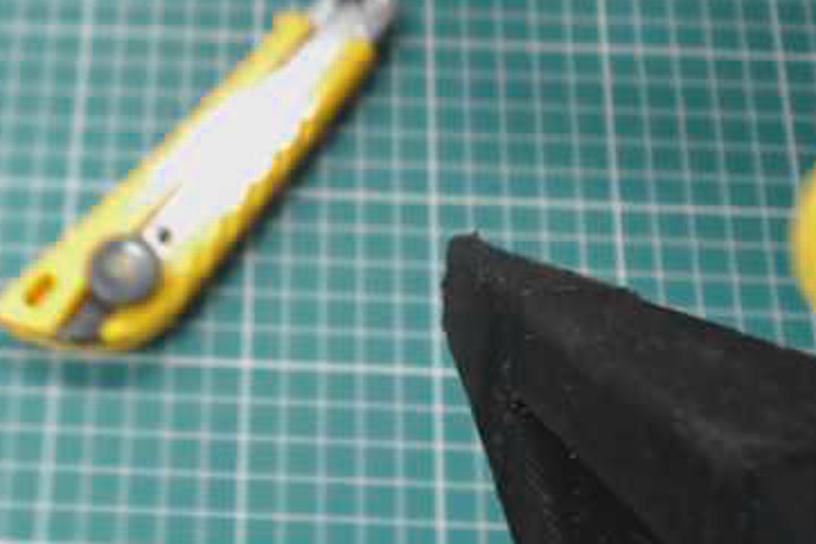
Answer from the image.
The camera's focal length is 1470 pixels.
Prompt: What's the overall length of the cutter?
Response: I'd guess 134 mm.

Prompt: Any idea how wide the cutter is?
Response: Maybe 32 mm.

